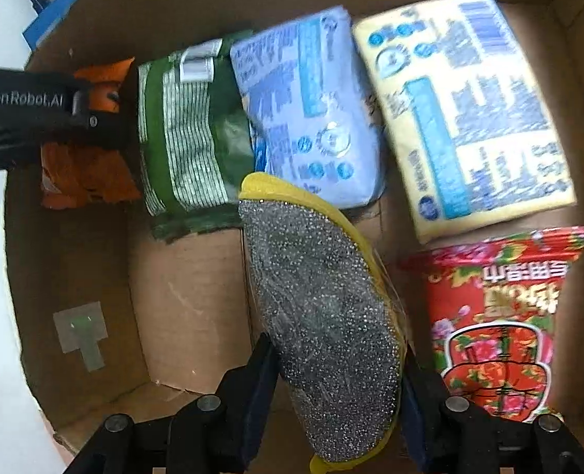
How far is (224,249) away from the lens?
0.577ft

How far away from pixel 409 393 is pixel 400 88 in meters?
0.12

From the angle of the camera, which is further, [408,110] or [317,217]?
[408,110]

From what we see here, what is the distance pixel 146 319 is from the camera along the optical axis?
20.0 cm

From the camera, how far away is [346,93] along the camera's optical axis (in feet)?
0.42

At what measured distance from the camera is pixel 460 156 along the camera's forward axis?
110mm

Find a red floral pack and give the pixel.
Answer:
(499, 323)

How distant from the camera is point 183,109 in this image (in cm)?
15.2

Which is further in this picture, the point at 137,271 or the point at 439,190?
the point at 137,271

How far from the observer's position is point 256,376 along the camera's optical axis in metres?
0.09

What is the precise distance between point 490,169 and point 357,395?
0.10 m

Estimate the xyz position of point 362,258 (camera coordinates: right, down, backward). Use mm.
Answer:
(21, 6, -92)

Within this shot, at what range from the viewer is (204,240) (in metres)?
0.18

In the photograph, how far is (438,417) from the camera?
66 mm

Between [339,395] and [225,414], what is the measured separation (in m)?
0.04

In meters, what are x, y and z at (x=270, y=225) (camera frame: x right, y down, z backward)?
(-0.007, -0.003, -0.096)

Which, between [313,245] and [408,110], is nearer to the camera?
[313,245]

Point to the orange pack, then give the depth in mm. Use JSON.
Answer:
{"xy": [86, 168], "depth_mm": 114}

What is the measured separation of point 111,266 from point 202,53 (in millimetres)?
142
